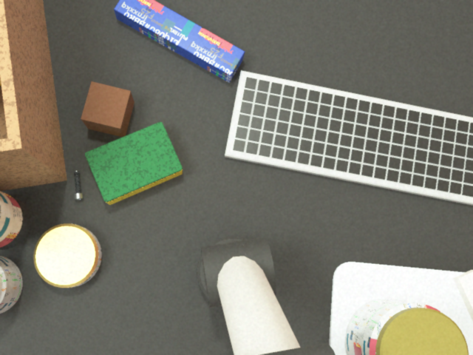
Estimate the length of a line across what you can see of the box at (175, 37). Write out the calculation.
Real size ≈ 4.9 cm
Edges: (170, 49), (186, 19)
Size in pixels = √((186 - 170)² + (49 - 19)²) = 34 px
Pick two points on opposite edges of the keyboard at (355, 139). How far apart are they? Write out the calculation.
Real size ≈ 13.1 cm
Edges: (348, 181), (364, 96)
Size in pixels = √((364 - 348)² + (181 - 96)²) = 86 px
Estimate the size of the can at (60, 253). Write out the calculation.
Real size ≈ 8.7 cm
Edges: (35, 245), (98, 266)
Size in pixels = √((98 - 35)² + (266 - 245)²) = 66 px
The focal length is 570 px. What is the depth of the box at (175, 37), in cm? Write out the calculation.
Depth = focal length · real size / size in pixels = 570 · 4.9 / 34 = 82.1 cm
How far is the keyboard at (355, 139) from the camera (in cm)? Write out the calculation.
Depth = focal length · real size / size in pixels = 570 · 13.1 / 86 = 86.8 cm
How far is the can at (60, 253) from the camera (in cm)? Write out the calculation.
Depth = focal length · real size / size in pixels = 570 · 8.7 / 66 = 75.1 cm
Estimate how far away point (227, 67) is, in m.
0.82
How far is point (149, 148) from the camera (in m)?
0.79
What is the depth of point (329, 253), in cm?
82.3
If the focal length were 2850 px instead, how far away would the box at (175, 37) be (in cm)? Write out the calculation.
Depth = focal length · real size / size in pixels = 2850 · 4.9 / 34 = 410.7 cm
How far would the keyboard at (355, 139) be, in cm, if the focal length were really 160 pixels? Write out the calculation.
Depth = focal length · real size / size in pixels = 160 · 13.1 / 86 = 24.4 cm
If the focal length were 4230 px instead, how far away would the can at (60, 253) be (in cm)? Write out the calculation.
Depth = focal length · real size / size in pixels = 4230 · 8.7 / 66 = 557.6 cm
